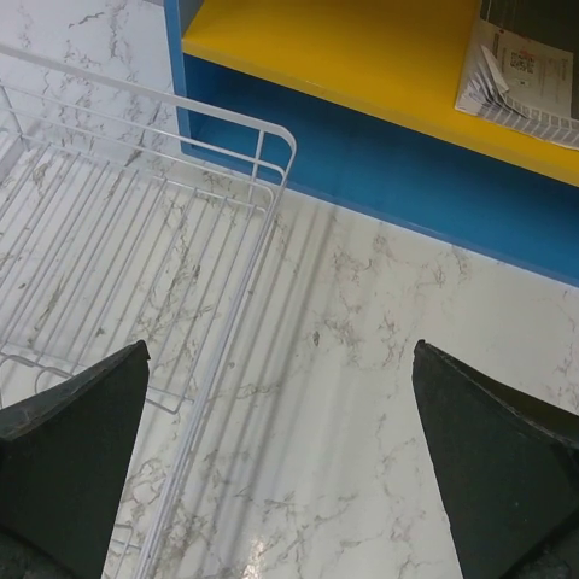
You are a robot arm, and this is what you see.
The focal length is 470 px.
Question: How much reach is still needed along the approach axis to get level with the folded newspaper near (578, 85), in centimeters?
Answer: 29

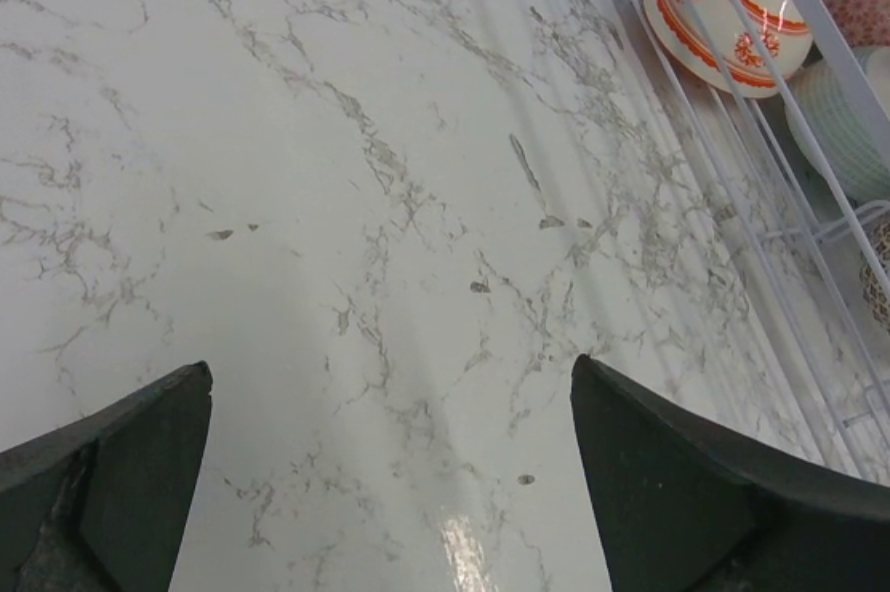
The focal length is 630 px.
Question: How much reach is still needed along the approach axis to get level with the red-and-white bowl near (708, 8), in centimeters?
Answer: 28

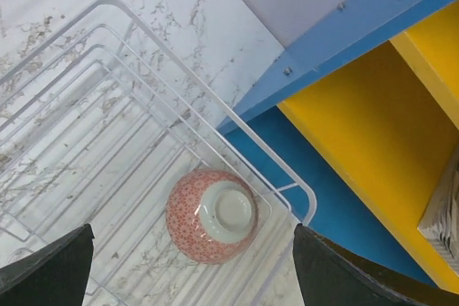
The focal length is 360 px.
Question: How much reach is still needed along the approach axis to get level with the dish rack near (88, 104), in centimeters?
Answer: 27

